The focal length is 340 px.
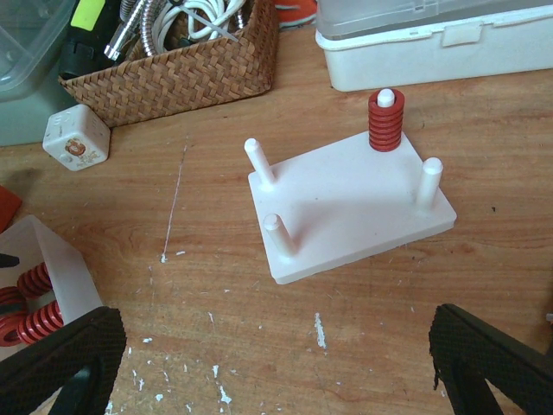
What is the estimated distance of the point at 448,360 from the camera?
0.086 m

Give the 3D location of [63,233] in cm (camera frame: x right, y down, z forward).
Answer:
(-25.1, 3.4, 39.7)

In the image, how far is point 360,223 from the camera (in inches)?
11.35

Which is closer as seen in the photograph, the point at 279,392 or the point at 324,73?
the point at 279,392

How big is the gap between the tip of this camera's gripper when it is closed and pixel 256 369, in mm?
194

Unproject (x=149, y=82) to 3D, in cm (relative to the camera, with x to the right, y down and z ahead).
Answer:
(-15.1, -14.9, 40.3)

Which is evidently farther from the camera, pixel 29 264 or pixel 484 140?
pixel 29 264

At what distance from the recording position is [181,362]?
28.1cm

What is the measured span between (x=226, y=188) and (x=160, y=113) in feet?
0.536

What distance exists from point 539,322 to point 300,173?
8.66 inches

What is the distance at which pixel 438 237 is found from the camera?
0.916 feet

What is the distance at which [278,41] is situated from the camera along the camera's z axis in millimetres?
470

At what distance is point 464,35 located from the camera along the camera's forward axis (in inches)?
11.98

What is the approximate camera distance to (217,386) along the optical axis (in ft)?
0.868

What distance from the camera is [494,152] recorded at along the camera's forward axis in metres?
0.305

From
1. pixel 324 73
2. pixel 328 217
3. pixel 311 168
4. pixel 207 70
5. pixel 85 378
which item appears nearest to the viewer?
pixel 85 378

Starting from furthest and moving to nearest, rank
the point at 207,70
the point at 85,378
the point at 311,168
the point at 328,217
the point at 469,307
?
1. the point at 207,70
2. the point at 311,168
3. the point at 328,217
4. the point at 469,307
5. the point at 85,378

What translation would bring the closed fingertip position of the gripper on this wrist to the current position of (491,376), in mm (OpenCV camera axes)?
(44, 2, -27)

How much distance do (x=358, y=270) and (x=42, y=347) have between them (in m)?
0.247

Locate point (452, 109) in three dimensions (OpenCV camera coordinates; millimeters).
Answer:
(184, -99, 342)

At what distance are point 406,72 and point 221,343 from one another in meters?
0.325

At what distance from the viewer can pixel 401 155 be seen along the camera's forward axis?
0.312 metres

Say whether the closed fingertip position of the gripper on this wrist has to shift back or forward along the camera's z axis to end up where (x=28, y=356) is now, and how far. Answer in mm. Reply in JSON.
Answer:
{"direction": "back", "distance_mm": 31}

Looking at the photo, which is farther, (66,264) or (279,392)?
(66,264)

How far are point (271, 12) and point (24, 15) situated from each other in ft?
0.981

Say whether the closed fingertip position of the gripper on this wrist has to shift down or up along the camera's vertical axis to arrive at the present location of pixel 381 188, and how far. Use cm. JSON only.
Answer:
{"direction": "up", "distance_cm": 4.9}

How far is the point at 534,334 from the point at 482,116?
0.672ft
